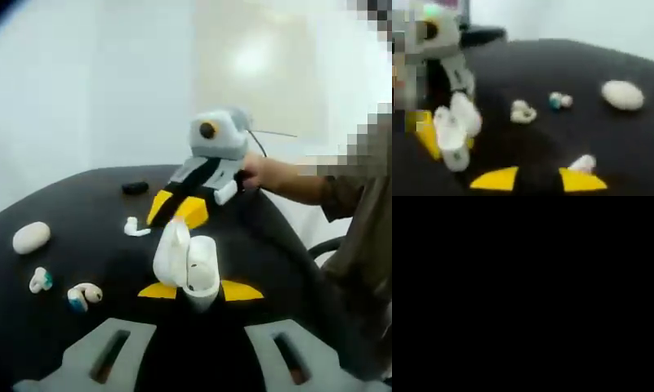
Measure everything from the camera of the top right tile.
Operator: Taking depth into account, what's the distance between point 557,55 and point 602,19?
Robot: 28.3 centimetres
Operator: From where this photo was taken, how far away is point 557,55?
Robot: 51.7 centimetres
Operator: Give me the depth of point 535,65.
Robot: 42.8 centimetres
Operator: What's the as-the-crow-flies distance from point 588,29 to point 639,164?
Robot: 67.2 centimetres
Operator: Range to point 602,19?
Robot: 62.0 centimetres
